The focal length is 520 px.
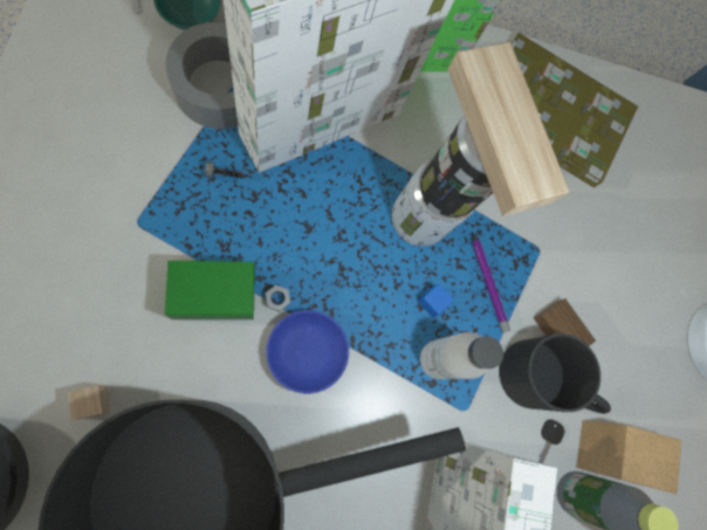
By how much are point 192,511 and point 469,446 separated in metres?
0.29

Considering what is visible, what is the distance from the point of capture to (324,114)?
0.57m

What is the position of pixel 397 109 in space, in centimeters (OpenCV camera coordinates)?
(5.6, -19.7, 66.5)

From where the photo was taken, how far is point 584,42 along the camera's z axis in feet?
5.87

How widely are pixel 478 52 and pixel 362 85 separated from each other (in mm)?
165

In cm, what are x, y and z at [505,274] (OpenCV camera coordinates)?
(19.1, 1.2, 65.9)

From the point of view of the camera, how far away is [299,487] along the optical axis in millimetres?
458

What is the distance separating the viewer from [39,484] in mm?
529

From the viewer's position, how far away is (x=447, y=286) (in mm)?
644

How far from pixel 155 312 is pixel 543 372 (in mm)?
463

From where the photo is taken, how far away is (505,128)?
0.41 metres

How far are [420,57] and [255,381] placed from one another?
0.40 metres

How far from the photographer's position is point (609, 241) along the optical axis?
0.69m

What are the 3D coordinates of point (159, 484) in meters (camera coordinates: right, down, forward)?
(-0.202, 0.230, 0.543)

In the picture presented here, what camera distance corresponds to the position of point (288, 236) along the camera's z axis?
0.63 metres

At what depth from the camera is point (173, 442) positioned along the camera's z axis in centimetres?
55.4

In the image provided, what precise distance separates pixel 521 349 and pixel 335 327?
0.701 feet

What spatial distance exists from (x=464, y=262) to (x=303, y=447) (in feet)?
0.96
